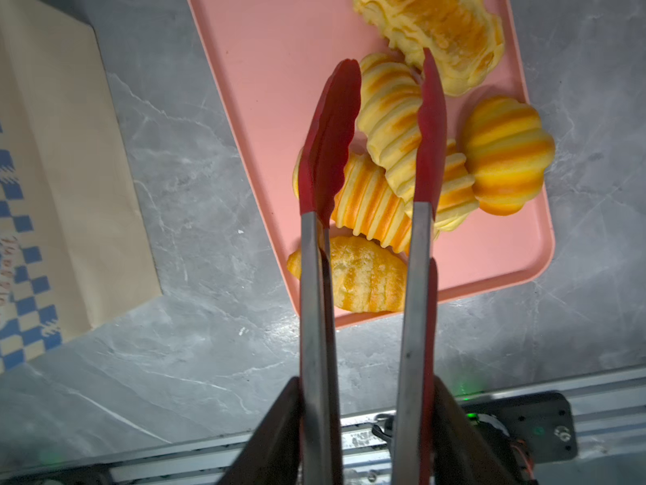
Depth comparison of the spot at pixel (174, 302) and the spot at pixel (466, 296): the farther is the spot at pixel (174, 302).
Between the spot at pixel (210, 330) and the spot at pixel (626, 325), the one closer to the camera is the spot at pixel (626, 325).
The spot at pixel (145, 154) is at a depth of 33.3 centimetres.
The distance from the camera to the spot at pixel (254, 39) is 27.0 centimetres.
